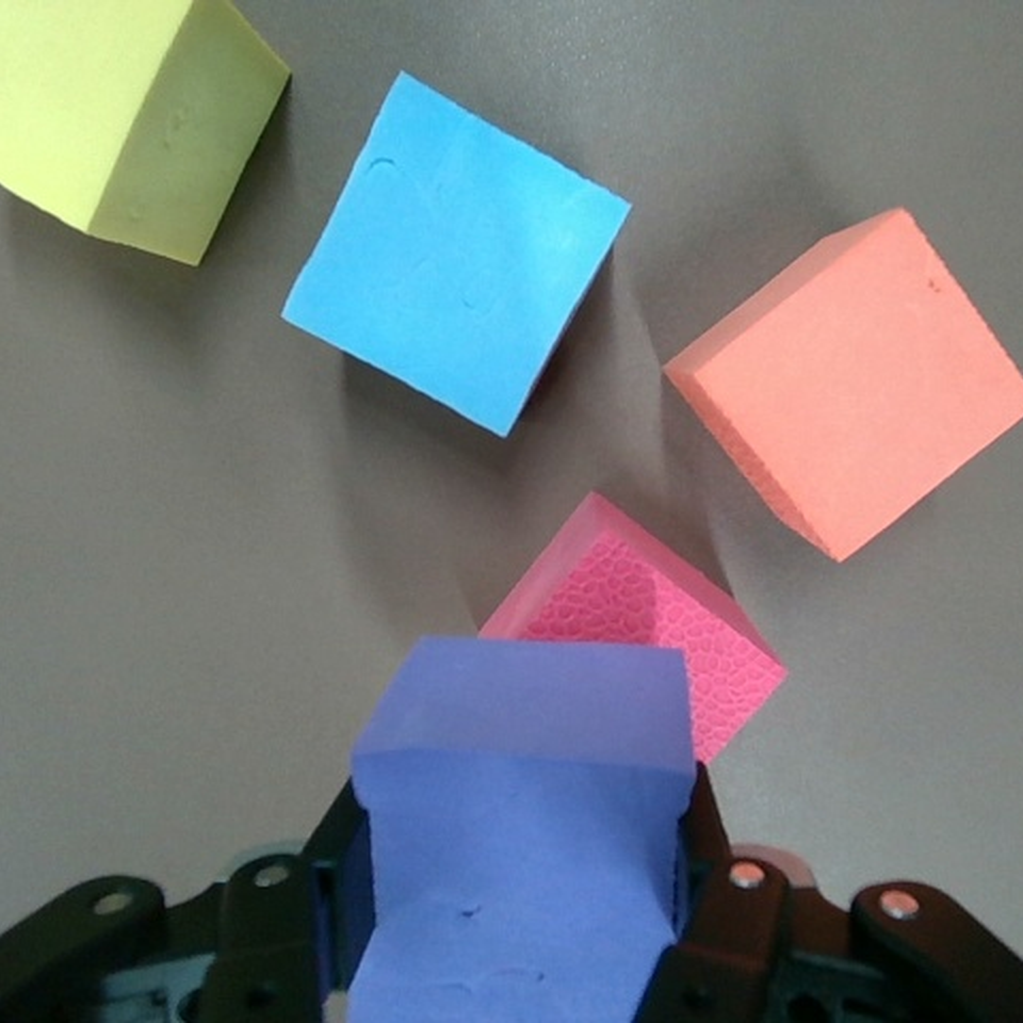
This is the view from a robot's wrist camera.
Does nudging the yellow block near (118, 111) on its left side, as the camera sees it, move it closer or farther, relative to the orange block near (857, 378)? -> closer
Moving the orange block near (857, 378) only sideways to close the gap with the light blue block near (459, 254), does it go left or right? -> left
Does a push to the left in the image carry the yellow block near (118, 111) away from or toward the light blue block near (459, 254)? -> away from
